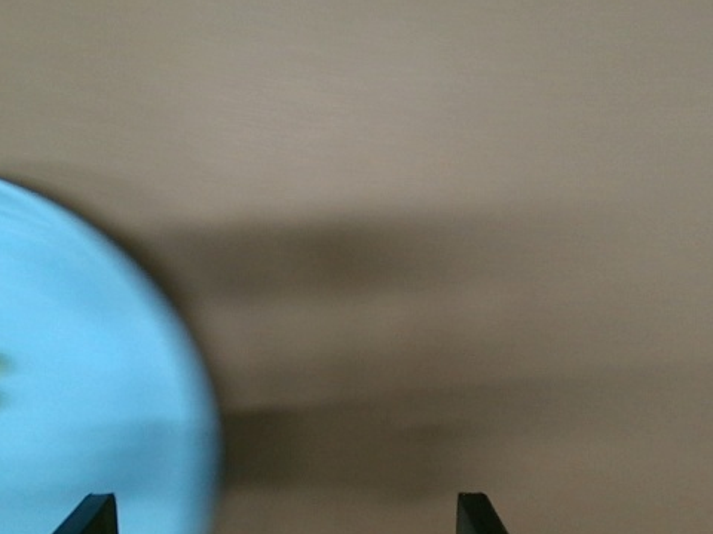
Is it more than 10 centimetres from the camera to the point at (532, 353)? Write 1 for yes and 0 for no. -> 1
Estimate the distance between the camera and the point at (623, 279). Roughly is fine. Say it as you would aloud. -> twenty-two centimetres
Give an estimate of the distance between the point at (406, 257) and the blue plate at (70, 267). Roughly is fine. Say it as you would aloud. -> twelve centimetres
